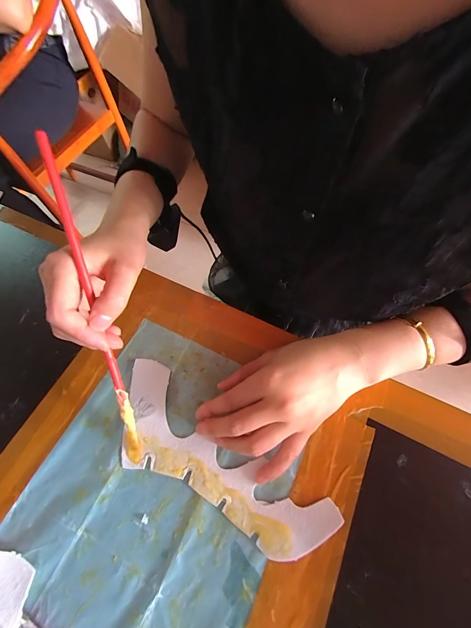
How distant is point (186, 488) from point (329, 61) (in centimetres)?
30.7

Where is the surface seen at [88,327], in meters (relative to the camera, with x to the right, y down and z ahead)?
(-0.109, 0.010, 0.213)

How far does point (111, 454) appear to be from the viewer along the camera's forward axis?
0.850 feet

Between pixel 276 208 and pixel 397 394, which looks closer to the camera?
pixel 276 208

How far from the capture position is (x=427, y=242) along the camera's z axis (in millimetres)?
181

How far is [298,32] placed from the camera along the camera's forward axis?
13.7 centimetres

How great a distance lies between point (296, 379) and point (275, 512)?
0.109 meters

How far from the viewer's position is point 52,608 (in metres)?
0.218

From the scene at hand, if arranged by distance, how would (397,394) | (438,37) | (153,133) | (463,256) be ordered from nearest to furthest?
(438,37) → (463,256) → (397,394) → (153,133)

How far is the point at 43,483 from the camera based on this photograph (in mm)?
254

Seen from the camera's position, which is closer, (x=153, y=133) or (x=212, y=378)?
(x=212, y=378)

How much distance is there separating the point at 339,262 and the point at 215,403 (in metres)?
0.160

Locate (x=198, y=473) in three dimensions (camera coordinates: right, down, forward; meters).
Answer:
(-0.032, 0.137, 0.246)

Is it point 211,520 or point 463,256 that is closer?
point 463,256

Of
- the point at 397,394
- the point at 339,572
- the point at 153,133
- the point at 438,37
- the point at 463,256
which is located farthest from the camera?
the point at 153,133

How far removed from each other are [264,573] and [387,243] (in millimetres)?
260

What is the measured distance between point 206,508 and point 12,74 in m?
1.053

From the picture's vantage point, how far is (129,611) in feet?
0.704

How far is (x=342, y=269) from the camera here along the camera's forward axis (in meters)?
0.230

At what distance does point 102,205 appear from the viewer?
5.480 ft

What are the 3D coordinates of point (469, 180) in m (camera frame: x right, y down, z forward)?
(0.127, -0.072, 0.151)

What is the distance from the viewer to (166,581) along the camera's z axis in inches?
8.66

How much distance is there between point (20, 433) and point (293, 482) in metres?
0.256
